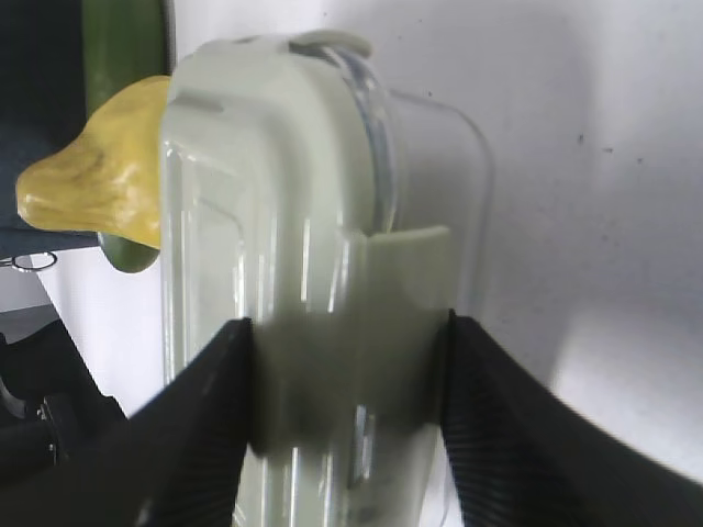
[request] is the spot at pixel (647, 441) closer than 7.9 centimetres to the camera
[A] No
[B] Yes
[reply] A
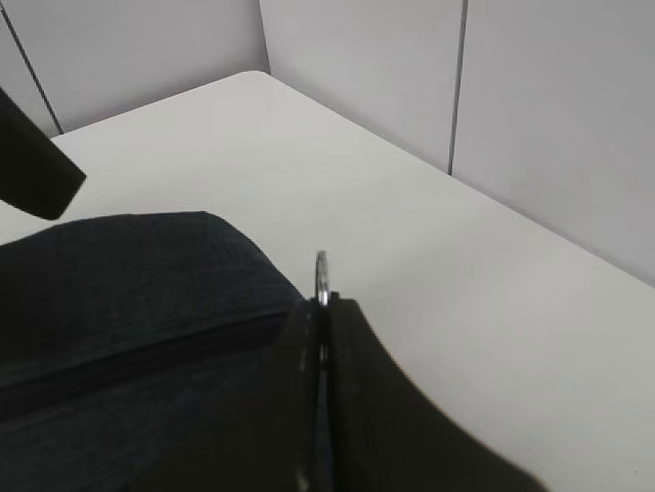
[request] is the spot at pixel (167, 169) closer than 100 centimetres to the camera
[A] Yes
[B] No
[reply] A
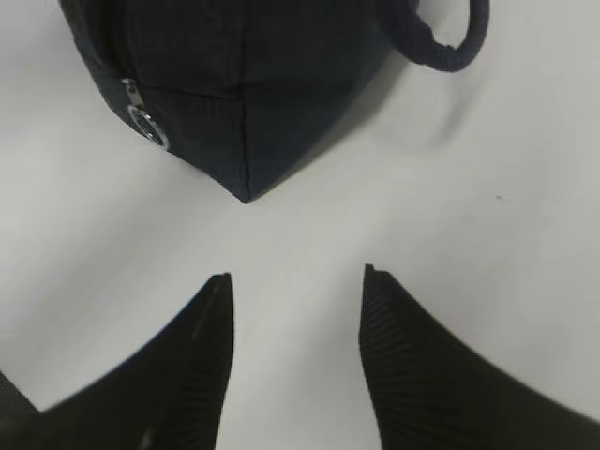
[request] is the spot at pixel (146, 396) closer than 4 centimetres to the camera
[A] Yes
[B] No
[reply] B
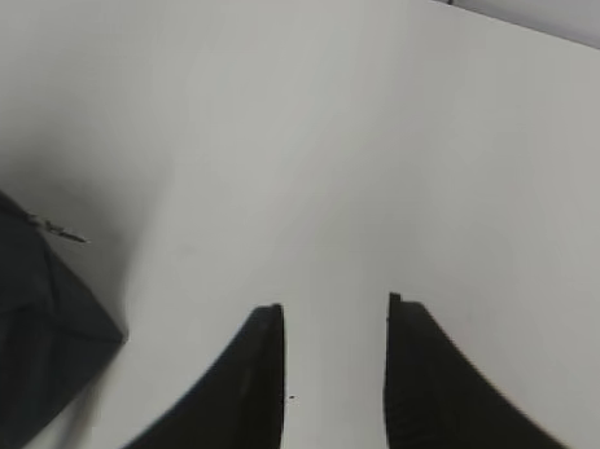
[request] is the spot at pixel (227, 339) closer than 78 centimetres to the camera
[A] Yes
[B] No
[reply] A
